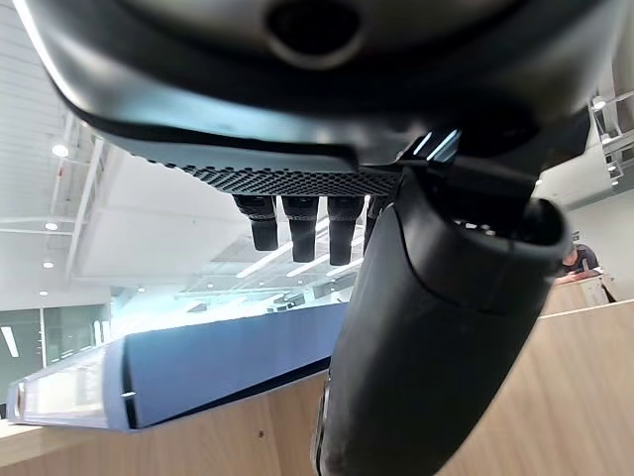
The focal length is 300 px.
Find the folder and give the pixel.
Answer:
(227,362)

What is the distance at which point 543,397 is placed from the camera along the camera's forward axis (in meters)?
0.319

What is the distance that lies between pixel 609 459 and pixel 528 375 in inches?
3.75

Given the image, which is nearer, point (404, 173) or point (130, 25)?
point (130, 25)

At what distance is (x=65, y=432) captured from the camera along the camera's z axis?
0.202 m

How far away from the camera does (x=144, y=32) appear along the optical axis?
41 mm

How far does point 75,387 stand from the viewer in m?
0.155

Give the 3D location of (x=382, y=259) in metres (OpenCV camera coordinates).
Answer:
(0.011, 0.002, 0.062)

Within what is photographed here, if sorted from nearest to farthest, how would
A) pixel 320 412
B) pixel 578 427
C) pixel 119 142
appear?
pixel 119 142
pixel 320 412
pixel 578 427

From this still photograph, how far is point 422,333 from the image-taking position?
0.197ft

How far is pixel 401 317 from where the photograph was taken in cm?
6.0

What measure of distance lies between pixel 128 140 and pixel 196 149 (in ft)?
0.041

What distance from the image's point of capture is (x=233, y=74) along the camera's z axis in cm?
4.6

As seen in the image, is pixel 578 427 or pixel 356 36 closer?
pixel 356 36

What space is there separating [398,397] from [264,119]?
0.211 feet

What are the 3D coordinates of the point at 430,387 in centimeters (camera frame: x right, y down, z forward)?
(2.2, 3.0, 6.5)

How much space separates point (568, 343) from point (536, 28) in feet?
1.204

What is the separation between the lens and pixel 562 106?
0.160 ft
